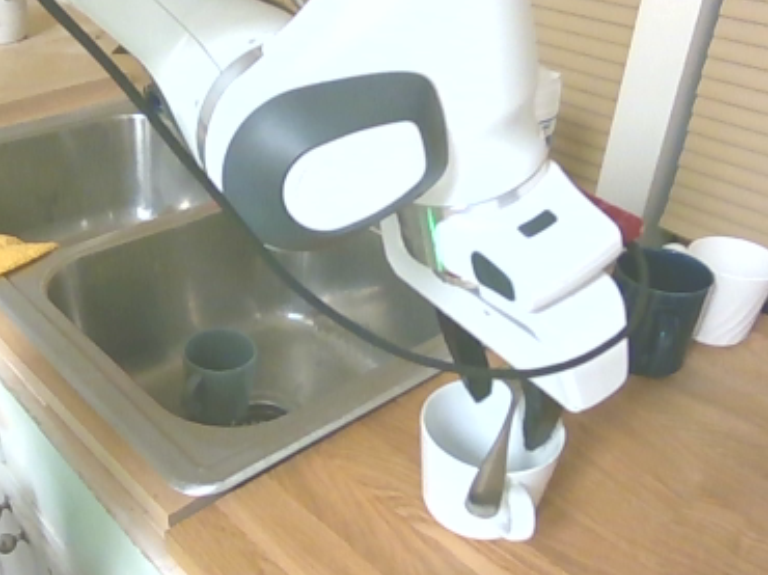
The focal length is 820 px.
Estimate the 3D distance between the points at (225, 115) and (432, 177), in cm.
10.1
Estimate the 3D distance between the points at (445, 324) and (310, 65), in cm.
26.1
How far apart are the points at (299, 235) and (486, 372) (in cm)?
26.7
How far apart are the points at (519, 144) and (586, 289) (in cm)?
8.2
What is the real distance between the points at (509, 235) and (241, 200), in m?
0.14
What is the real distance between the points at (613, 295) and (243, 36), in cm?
23.0
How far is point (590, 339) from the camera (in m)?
0.42
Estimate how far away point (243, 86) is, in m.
0.37
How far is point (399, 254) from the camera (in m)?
0.56
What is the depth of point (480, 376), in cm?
59.8
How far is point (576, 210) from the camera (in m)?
0.42
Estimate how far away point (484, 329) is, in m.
0.50
